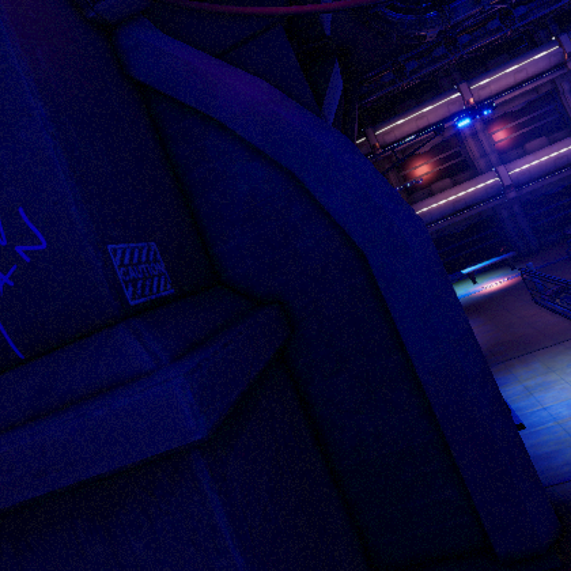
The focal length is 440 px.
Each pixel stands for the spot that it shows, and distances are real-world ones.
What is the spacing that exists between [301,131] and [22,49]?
3099 mm

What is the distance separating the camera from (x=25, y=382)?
12.9ft

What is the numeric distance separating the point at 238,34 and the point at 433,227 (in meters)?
17.7

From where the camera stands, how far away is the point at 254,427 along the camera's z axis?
14.7 feet

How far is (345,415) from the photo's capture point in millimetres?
6132

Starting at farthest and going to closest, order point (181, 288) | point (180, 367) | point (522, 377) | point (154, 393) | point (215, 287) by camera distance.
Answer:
point (522, 377) → point (215, 287) → point (181, 288) → point (180, 367) → point (154, 393)

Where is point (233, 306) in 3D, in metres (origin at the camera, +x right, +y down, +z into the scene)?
(-0.65, 0.24, 5.45)

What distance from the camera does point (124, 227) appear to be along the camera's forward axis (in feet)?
14.3

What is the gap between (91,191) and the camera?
4061mm

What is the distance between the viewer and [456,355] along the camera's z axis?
17.8 feet

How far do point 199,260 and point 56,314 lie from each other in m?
2.12

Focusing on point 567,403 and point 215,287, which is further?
point 567,403

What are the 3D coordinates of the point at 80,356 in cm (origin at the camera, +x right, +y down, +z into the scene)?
(-177, 60, 381)

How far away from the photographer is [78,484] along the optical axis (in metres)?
3.31

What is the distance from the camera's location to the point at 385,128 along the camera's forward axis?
22.2 metres

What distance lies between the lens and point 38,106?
3782mm

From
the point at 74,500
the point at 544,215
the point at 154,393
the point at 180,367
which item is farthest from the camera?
the point at 544,215

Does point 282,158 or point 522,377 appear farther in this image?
point 522,377

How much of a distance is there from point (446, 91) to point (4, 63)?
22.3m

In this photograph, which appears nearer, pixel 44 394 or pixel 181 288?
pixel 44 394

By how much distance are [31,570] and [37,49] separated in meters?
4.67

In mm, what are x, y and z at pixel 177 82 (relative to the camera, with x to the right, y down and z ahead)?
(-1476, -2782, 5656)

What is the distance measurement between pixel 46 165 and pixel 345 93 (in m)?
18.5
